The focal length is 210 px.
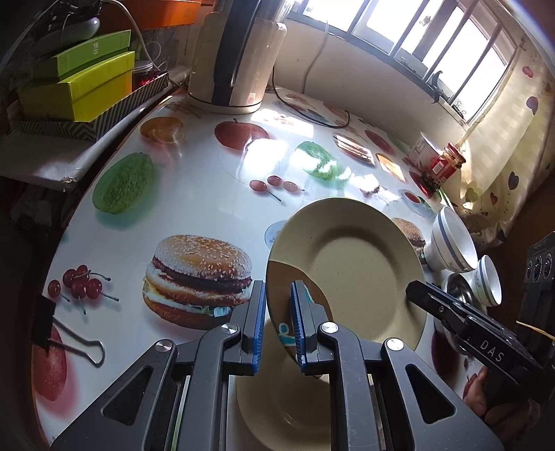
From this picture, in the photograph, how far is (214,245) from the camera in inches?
7.40

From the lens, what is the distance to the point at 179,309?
0.492 feet

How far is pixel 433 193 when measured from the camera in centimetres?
44.4

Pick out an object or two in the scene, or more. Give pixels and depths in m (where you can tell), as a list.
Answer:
- fruit-print table (194, 207): 0.201 m
- binder clip (69, 336)
- small bowl (489, 281)
- beige plate (353, 273): 0.149 m

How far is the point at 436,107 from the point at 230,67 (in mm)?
676

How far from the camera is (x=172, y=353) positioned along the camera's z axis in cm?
6.1

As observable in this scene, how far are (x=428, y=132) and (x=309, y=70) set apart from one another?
0.457 metres

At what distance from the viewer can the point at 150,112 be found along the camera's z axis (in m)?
0.263

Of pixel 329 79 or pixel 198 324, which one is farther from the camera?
pixel 329 79

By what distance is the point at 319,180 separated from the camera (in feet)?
0.942

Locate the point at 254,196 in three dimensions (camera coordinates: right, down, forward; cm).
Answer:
(-2.4, -4.1, 23.3)

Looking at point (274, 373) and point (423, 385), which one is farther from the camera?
point (274, 373)

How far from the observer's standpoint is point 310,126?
0.374m

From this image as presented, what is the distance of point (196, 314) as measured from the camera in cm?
15.3

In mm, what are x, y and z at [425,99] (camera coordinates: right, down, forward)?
(476, -423, 451)

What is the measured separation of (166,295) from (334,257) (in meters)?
0.135

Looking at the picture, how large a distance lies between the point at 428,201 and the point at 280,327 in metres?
0.473

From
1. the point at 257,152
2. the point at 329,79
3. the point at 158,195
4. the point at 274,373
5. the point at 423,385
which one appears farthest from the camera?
the point at 329,79
